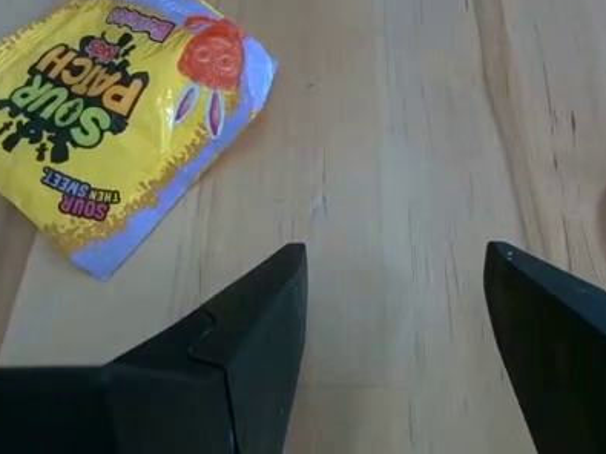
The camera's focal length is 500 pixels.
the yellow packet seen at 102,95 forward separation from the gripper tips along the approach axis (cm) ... 3.1
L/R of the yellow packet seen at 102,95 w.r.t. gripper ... left
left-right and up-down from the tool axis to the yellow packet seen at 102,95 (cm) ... 7.6 to the left / 3.1 up
